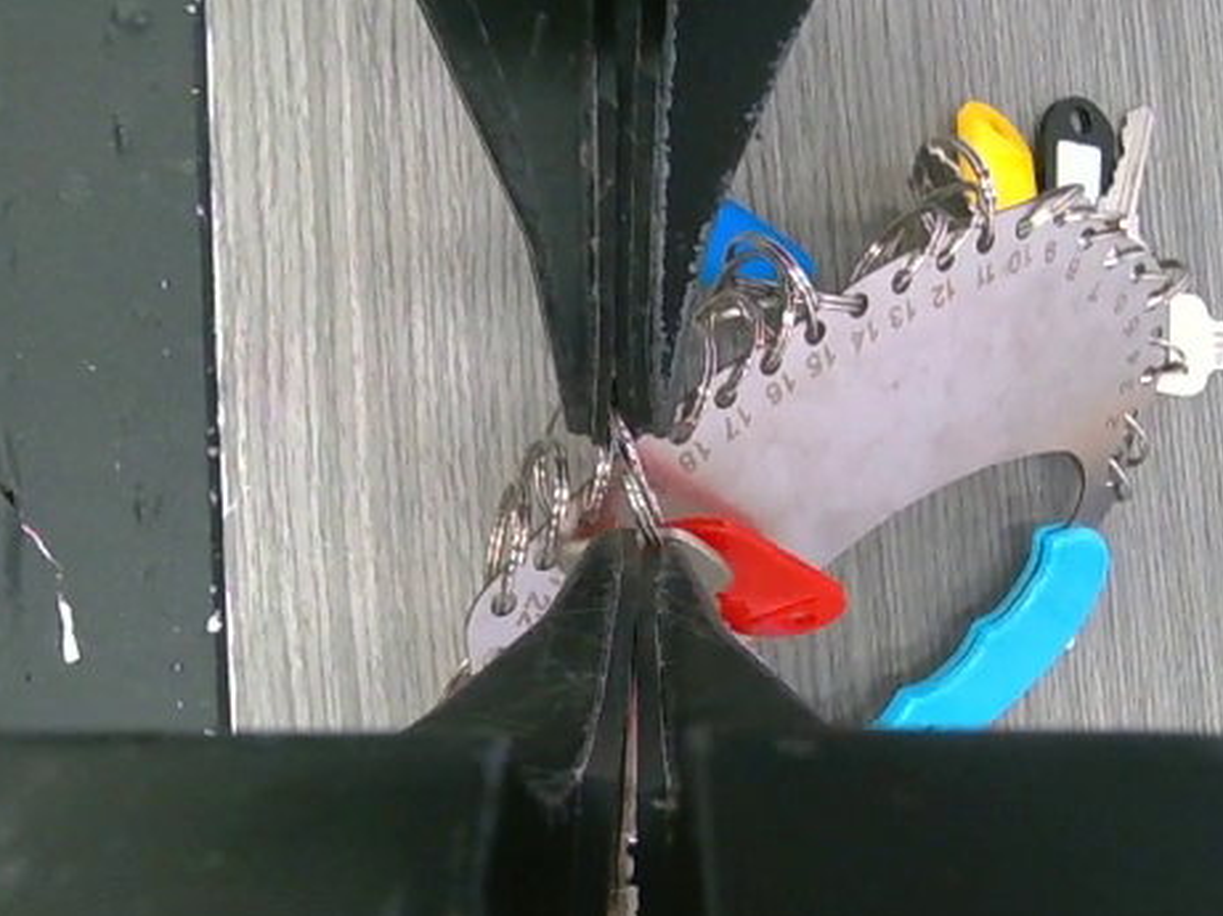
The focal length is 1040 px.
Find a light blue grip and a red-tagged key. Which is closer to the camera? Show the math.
Light blue grip: at (1017, 641), depth: about 23.3 cm
Red-tagged key: at (775, 596), depth: about 17.6 cm
Compare the depths: 17.6 < 23.3
Answer: red-tagged key
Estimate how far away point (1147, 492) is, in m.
0.25
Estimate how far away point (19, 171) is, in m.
0.22
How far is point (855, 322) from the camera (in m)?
0.18
